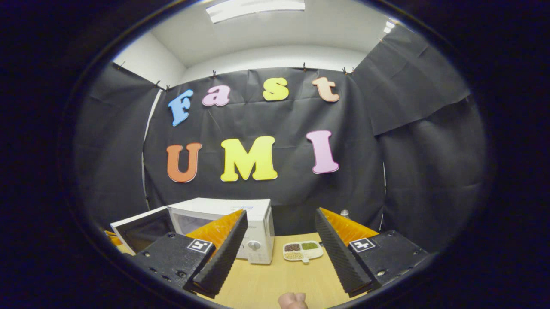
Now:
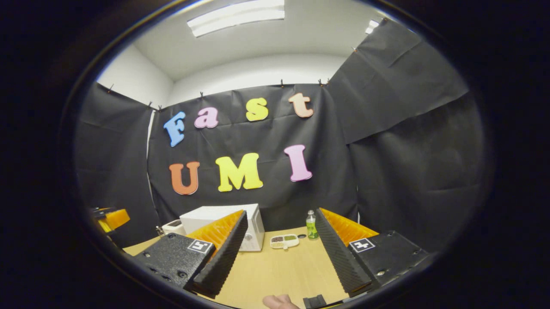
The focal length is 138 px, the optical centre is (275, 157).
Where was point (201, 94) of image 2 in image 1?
[213, 73]
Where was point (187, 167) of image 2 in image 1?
[187, 149]
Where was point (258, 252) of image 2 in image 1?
[267, 265]
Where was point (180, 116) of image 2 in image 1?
[187, 94]
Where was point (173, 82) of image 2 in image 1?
[185, 67]
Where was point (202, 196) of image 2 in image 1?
[200, 185]
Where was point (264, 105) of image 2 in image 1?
[285, 85]
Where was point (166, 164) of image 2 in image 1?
[163, 145]
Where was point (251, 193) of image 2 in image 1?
[261, 186]
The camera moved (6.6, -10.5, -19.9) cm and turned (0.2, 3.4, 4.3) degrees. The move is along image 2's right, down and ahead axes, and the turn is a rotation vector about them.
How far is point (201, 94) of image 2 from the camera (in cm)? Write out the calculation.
In image 1: (213, 73)
Lens distortion: too large to triangulate
Estimated depth ≈ 110.0 cm
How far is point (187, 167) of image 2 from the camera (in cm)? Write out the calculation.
In image 1: (187, 149)
Lens distortion: too large to triangulate
Estimated depth ≈ 98.3 cm
